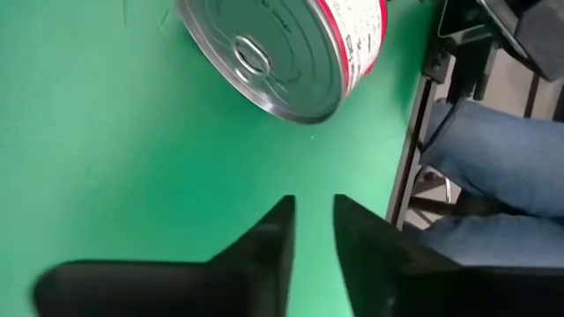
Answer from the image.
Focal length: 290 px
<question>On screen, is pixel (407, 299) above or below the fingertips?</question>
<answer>Below.</answer>
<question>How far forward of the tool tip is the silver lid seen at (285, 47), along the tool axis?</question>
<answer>About 0.9 centimetres.</answer>
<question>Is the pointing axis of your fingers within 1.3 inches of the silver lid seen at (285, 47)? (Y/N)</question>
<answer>N.</answer>
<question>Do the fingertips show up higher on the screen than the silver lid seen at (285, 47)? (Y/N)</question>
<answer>N.</answer>
